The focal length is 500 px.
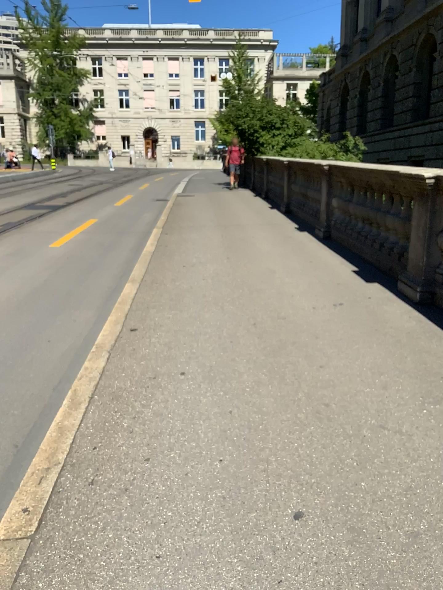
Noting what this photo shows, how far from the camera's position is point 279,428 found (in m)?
2.45

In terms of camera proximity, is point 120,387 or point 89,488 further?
point 120,387

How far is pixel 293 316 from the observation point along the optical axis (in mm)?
4039

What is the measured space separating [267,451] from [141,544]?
0.73 m

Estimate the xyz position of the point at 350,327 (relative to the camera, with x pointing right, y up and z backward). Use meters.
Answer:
(0.97, -0.26, -3.76)

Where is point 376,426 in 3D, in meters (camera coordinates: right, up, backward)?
(0.75, -0.65, -2.42)

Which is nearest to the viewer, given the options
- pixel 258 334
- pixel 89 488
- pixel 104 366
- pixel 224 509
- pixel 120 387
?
pixel 224 509

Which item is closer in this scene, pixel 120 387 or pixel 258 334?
pixel 120 387

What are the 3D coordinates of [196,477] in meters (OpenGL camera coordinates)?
(-0.11, -0.78, -2.11)

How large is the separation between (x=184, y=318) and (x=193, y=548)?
2.40 m

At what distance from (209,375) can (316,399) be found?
2.20 feet

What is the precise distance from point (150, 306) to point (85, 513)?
2519mm

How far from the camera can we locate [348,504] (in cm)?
191

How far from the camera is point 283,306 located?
4.25 metres

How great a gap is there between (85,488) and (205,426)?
66 cm

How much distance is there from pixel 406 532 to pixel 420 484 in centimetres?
29

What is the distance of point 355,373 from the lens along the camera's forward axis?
299 centimetres

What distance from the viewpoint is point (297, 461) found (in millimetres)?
2191

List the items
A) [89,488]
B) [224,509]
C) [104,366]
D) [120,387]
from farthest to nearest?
[104,366] > [120,387] > [89,488] > [224,509]

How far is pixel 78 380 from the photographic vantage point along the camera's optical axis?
2.99 meters

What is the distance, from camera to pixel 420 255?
4.36 m

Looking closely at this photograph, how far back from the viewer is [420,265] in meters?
4.34

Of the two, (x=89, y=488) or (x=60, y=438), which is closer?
(x=89, y=488)
